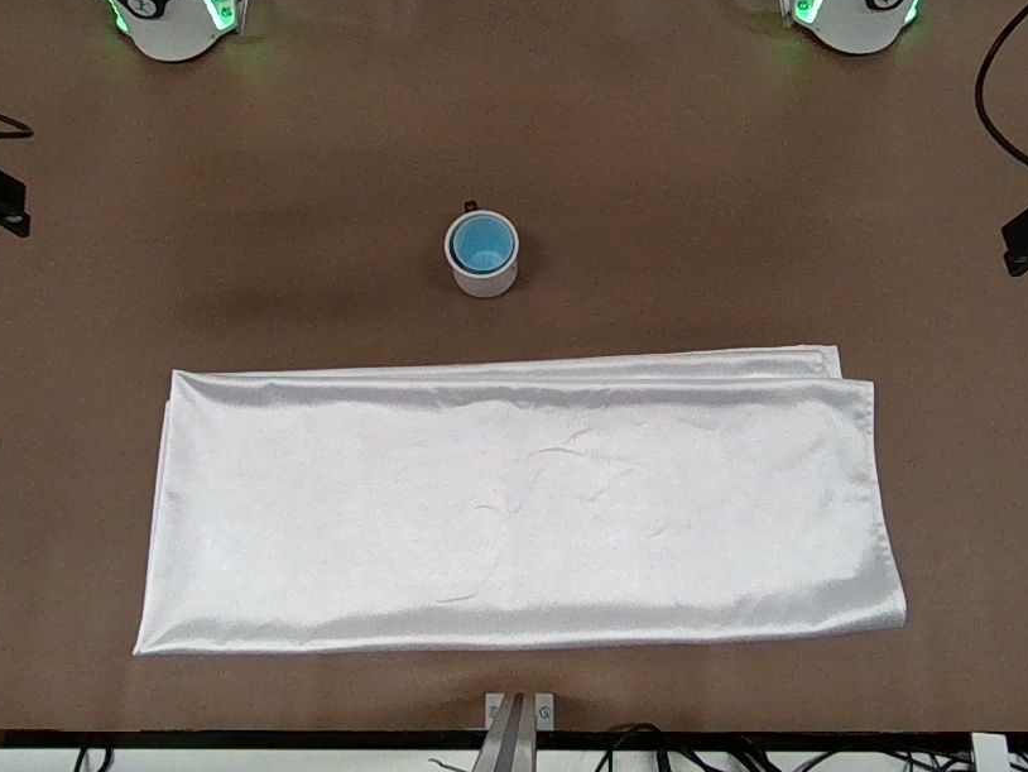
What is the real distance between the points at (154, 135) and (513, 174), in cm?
53.9
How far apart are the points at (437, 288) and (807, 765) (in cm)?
72.8
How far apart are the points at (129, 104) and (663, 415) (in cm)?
91.4
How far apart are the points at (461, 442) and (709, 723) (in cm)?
43.4
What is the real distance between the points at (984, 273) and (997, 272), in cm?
1.7
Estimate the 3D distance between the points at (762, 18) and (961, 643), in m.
0.910
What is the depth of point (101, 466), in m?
1.074
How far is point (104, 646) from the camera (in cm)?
100.0
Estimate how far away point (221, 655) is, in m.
0.976
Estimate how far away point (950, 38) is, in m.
1.261
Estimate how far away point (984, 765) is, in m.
0.933
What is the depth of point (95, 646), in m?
1.001
